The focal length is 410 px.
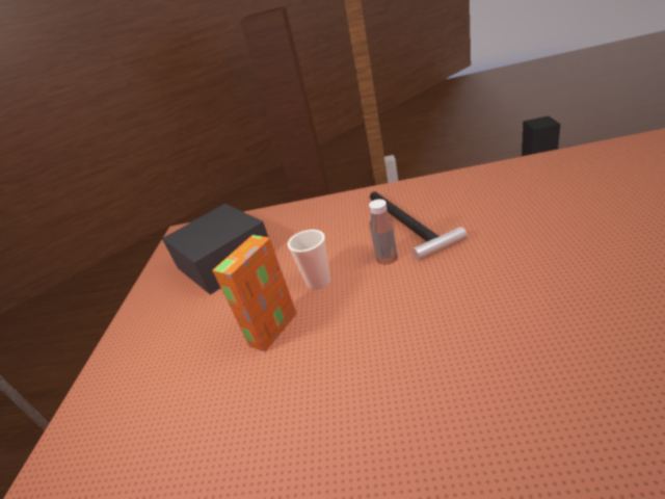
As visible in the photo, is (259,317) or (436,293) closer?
(259,317)

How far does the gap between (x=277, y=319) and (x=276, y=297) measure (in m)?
0.040

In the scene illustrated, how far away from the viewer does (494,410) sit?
522mm

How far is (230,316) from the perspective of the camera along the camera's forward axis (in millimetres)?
785

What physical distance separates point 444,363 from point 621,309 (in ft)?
0.907

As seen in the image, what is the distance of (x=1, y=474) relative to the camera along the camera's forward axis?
1645 mm

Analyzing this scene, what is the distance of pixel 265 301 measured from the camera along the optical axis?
0.670 metres

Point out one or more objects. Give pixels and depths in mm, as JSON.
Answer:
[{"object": "bottle", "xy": [382, 233], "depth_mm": 771}, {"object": "box", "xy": [257, 291], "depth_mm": 649}, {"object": "cup", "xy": [311, 258], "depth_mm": 744}]

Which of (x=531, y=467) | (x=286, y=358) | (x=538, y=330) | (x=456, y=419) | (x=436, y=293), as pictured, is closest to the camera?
(x=531, y=467)

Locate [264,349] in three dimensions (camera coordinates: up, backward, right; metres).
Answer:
(-0.167, -0.685, -0.113)

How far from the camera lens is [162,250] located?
1.063m

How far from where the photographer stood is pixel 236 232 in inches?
34.23

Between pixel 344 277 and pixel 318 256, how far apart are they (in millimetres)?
89

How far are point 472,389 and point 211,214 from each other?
0.684 metres

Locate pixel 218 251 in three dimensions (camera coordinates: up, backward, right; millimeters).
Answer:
(-3, -836, -231)

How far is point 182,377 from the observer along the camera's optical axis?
68.2cm

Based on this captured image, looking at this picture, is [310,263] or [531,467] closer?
[531,467]

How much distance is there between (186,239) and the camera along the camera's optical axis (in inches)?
35.06
